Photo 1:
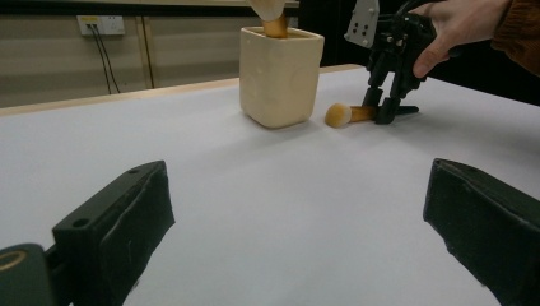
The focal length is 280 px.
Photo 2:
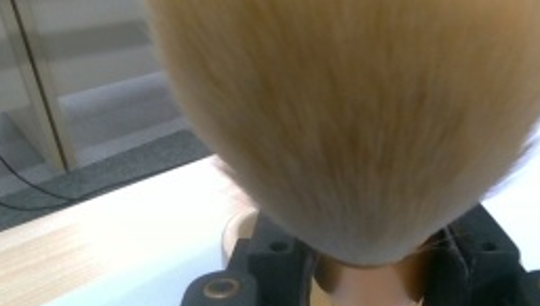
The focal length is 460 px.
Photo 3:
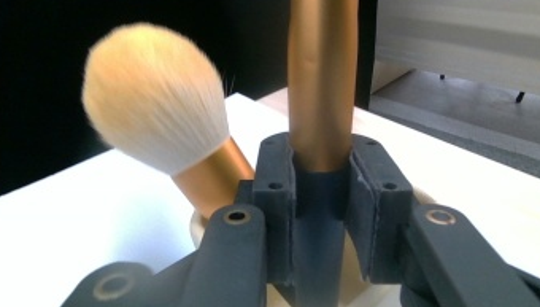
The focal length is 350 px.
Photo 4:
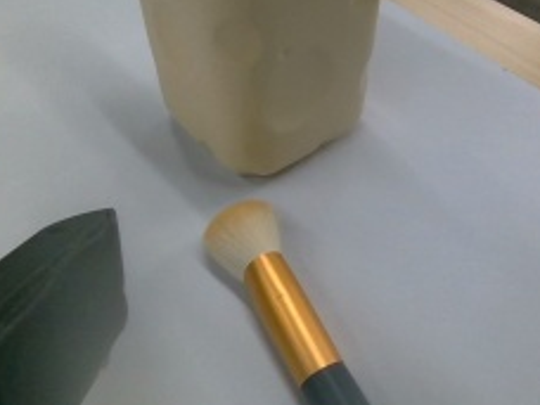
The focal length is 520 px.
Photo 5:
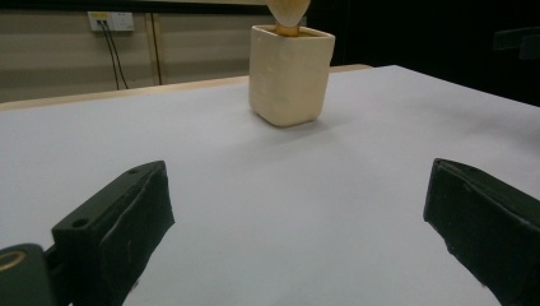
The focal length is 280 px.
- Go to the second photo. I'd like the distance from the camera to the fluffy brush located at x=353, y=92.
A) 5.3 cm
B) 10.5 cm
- A
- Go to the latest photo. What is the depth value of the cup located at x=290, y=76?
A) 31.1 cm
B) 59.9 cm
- A
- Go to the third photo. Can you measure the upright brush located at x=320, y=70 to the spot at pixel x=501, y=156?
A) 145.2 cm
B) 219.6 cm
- A
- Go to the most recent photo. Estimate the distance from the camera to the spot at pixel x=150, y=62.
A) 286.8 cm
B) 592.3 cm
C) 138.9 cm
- C
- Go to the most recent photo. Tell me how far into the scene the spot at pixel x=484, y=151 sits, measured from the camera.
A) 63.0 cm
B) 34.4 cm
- B
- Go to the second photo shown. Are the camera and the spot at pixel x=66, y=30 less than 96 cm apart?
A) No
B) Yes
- A
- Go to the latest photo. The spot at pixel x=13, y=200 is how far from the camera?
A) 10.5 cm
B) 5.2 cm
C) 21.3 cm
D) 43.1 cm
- C
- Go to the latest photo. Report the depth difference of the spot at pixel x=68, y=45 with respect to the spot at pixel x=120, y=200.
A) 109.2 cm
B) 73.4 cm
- A
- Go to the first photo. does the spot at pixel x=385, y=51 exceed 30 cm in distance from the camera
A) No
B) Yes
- B
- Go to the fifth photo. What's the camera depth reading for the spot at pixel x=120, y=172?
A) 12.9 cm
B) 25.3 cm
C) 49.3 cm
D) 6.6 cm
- B
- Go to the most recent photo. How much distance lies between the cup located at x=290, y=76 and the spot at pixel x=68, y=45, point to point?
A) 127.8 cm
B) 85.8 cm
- A
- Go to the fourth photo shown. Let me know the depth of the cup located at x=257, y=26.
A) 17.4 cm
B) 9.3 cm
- A
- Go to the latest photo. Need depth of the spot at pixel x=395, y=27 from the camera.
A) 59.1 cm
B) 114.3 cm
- B
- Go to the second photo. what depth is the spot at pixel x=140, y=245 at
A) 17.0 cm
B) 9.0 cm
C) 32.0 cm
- C
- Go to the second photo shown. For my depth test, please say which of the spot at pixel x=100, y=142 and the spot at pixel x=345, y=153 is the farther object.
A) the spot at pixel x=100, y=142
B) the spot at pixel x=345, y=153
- A
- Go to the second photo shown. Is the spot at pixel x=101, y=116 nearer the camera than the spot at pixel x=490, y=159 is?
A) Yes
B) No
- B
